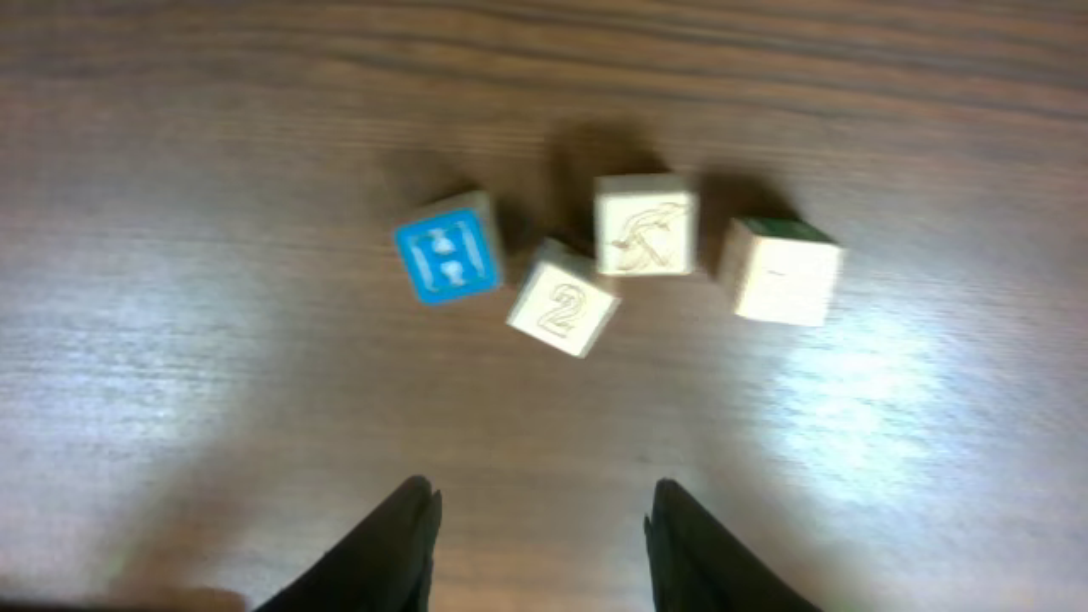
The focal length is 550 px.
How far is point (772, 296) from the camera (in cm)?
19.6
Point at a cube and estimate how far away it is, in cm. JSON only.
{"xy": [447, 243], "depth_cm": 19.0}
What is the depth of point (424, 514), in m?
0.086
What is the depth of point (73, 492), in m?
0.295
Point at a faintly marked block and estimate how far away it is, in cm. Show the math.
Pixel: (568, 300)
Edge pixels: (546, 341), (588, 257)
Apparent size = sqrt((588 - 546)^2 + (341 - 257)^2) = 94 px
Real size ≈ 3.7 cm
Depth = focal length * real size / apparent size = 550 * 3.7 / 94 = 21.6 cm
